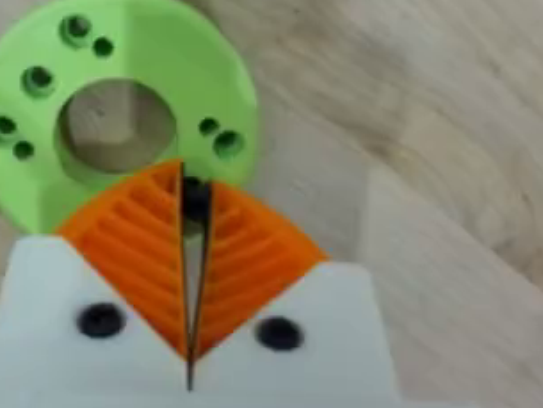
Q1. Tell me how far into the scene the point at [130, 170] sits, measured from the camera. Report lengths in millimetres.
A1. Approximately 214 millimetres

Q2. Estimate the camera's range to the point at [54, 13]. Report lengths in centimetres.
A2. Approximately 17 centimetres

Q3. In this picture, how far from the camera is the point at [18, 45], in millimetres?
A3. Approximately 176 millimetres

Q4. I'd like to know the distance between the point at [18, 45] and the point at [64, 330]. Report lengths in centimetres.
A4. Approximately 9 centimetres

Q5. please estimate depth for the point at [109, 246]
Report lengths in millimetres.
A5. Approximately 164 millimetres

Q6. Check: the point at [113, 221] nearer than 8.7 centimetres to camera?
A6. No

